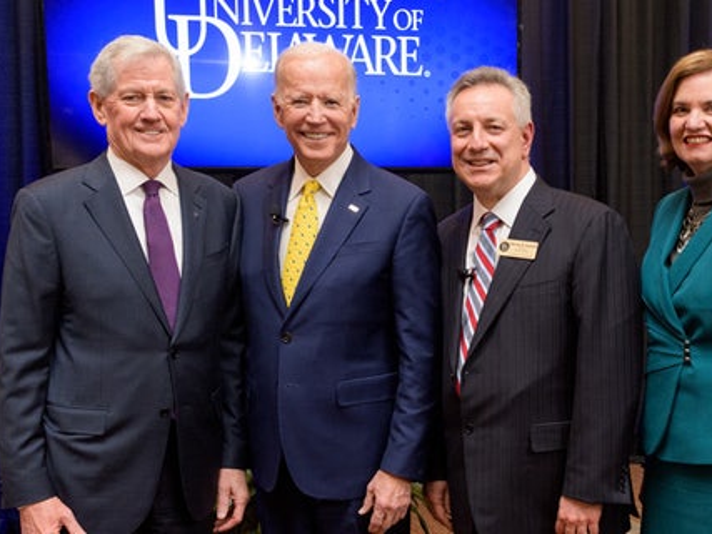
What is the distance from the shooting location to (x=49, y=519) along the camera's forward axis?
1758 millimetres

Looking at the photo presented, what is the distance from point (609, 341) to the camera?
1.73 m

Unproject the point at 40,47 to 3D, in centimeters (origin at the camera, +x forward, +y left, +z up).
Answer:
(357, 131, 91)

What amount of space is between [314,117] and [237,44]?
1.85 metres

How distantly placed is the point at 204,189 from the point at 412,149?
203cm

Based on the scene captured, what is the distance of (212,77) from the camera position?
3.60 meters

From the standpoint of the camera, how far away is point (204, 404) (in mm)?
1876

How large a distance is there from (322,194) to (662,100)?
2.69 ft

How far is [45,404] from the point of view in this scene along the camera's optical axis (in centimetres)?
180

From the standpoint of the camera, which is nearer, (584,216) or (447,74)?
(584,216)

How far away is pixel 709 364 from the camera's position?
172 cm

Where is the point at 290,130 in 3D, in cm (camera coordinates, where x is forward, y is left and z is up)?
(194, 15, 31)

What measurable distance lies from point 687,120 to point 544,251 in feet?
1.42

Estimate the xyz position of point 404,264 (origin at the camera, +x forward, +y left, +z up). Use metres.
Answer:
(1.88, -0.11, 0.01)

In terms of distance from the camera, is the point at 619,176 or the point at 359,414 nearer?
the point at 359,414

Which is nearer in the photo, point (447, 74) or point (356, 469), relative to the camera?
point (356, 469)

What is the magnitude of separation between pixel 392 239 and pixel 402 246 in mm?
27

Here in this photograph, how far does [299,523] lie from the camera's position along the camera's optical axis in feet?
6.41

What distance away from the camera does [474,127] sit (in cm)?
188

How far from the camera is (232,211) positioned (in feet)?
6.50

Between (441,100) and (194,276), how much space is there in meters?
2.29
